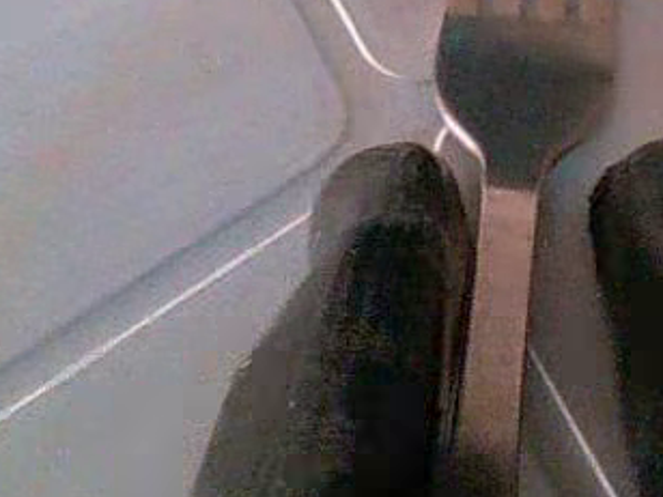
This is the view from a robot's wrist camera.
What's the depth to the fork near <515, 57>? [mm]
around 110 millimeters
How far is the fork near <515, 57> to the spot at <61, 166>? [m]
around 0.062 meters
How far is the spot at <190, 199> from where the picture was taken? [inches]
around 4.5 inches
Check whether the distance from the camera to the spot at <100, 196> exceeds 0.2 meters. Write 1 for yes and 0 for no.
0
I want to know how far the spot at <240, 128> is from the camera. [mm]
around 116 millimeters
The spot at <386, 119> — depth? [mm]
around 110 millimeters
